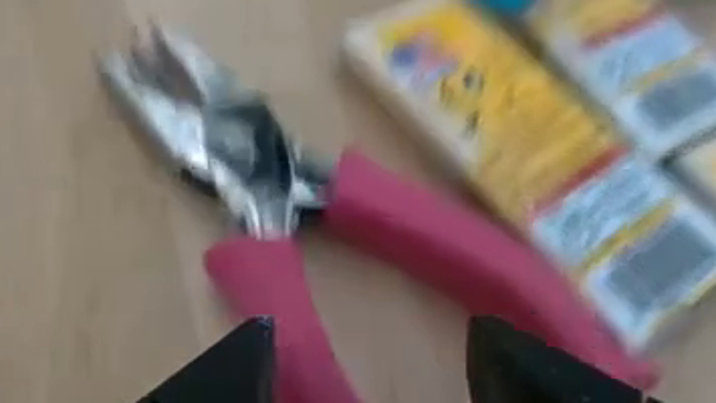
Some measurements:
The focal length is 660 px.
Q: The spot at 182,37 farther than the spot at 692,399 by? Use centimetres.
A: 2.8 cm
Q: Quick one: depth of the spot at 178,45? Use centimetres.
A: 15.8 cm
Q: Along the viewing direction, how far away is the spot at 325,79? Use centimetres.
A: 16.6 cm
